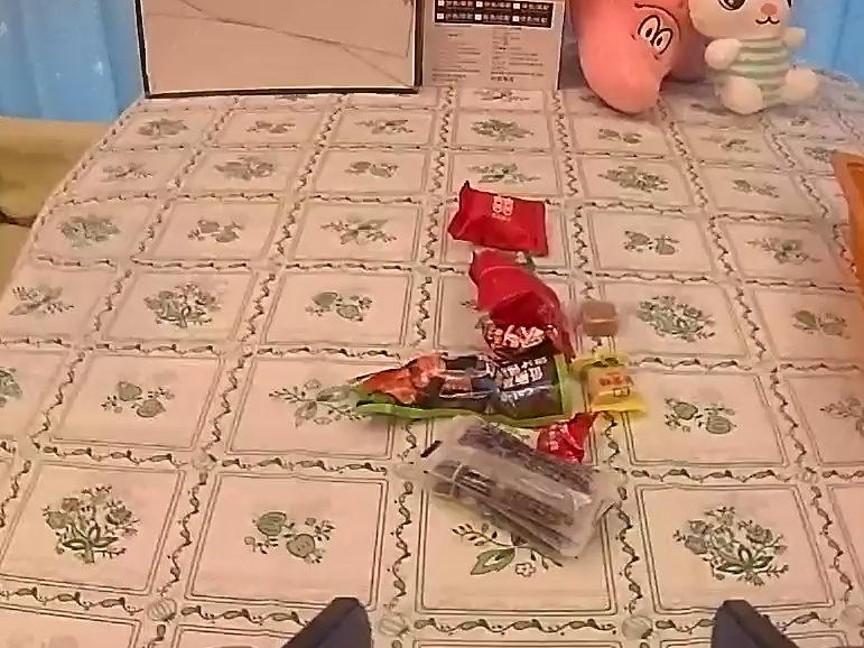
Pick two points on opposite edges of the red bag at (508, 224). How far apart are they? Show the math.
Real size ≈ 6.3 cm
Edges: (456, 209), (547, 235)
Size in the image = √((547 - 456)² + (235 - 209)²) = 95 px
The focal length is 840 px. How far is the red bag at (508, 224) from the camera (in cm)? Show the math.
Depth = focal length · real size / size in the image = 840 · 6.3 / 95 = 55.7 cm
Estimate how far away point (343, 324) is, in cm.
47.8
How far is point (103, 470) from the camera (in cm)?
37.7
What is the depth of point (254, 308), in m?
0.482
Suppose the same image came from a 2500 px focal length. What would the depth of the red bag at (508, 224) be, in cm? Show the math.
Depth = focal length · real size / size in the image = 2500 · 6.3 / 95 = 165.8 cm
